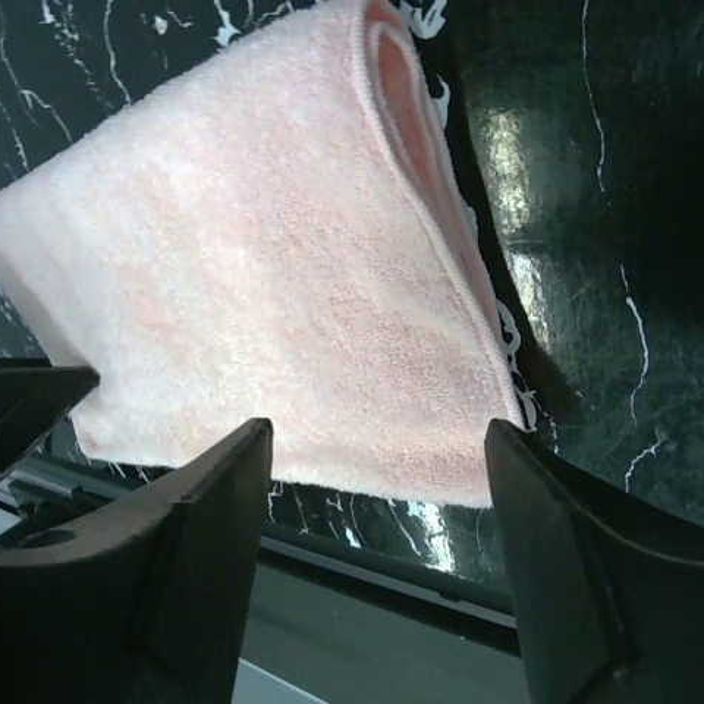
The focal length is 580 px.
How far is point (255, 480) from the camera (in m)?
0.134
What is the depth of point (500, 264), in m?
0.190
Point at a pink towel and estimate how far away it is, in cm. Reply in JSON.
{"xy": [253, 248], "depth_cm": 22.3}
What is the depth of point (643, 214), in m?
0.159
